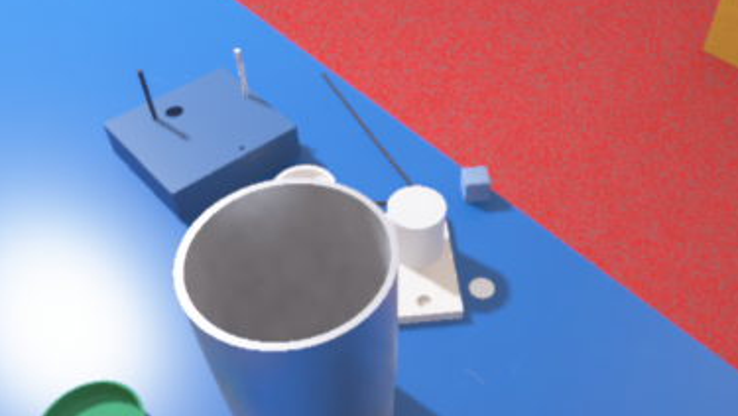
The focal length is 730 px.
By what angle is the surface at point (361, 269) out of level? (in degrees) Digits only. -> 88
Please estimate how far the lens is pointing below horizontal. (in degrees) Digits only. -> 46
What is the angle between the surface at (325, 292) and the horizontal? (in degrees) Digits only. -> 87
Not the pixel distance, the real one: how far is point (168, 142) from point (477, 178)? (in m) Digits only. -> 0.317
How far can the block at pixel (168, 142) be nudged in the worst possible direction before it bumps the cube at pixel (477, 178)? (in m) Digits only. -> 0.177
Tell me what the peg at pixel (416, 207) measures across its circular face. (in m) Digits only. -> 0.052
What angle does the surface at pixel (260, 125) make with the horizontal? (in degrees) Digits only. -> 0
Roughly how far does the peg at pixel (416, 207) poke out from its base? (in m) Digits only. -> 0.054
